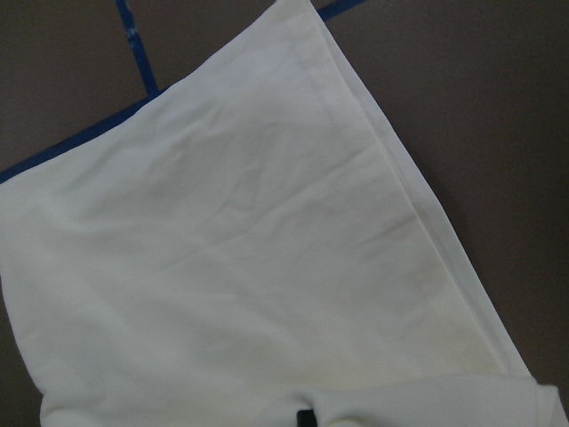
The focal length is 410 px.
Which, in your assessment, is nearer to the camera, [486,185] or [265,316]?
[486,185]

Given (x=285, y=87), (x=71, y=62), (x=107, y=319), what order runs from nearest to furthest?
(x=285, y=87), (x=107, y=319), (x=71, y=62)

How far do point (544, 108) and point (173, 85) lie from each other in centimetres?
25.0

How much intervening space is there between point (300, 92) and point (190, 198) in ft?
0.355

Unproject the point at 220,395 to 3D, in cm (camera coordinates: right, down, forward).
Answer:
(-4.5, 12.6, 28.3)

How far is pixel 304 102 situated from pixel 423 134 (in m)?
0.082

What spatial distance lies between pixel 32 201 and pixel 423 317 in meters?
0.308

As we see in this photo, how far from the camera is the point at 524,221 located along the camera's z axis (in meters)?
0.248

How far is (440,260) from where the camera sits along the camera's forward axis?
0.838 feet

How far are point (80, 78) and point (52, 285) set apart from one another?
0.548 feet

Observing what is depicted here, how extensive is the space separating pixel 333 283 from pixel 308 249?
0.028 m

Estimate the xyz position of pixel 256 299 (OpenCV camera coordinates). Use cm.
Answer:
(-2.0, 6.0, 28.2)

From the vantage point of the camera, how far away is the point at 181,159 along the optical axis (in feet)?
0.992

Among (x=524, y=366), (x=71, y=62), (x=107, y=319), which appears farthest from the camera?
(x=71, y=62)

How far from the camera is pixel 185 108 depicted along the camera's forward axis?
30.4 cm

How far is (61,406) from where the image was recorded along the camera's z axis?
0.312 m

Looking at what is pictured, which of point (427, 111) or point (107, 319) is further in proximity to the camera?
point (107, 319)

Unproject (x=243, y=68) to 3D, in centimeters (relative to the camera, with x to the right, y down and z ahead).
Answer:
(-3.0, -10.3, 29.4)

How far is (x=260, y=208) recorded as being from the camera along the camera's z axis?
0.286 m

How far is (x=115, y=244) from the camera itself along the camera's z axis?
311 mm

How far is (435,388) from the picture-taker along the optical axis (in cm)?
17.3

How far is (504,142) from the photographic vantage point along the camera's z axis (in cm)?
25.4

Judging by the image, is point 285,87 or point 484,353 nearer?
point 484,353
